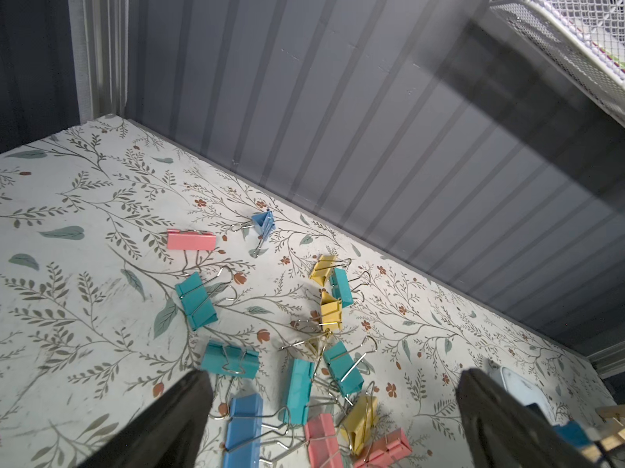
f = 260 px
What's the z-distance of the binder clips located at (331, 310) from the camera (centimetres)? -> 31.4 cm.
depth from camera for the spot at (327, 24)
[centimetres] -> 35.1 cm.
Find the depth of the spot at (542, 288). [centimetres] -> 54.2 cm.
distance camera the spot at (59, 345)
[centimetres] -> 22.2 cm.
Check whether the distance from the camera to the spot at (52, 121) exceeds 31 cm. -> Yep.
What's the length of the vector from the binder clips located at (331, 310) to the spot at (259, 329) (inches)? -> 3.3 in.
